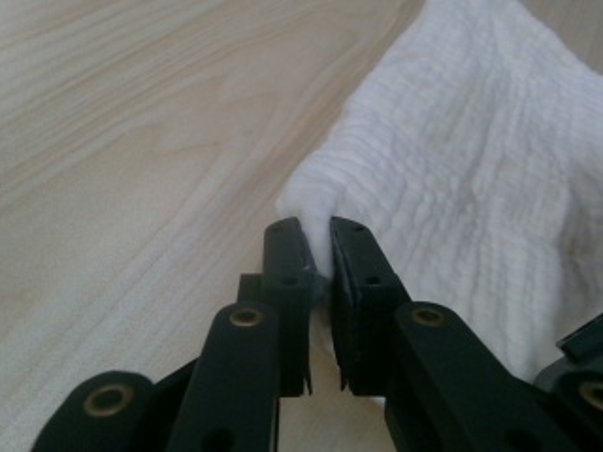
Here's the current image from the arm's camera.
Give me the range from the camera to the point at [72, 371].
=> Somewhere near 0.103m.
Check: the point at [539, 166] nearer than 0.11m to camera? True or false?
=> false
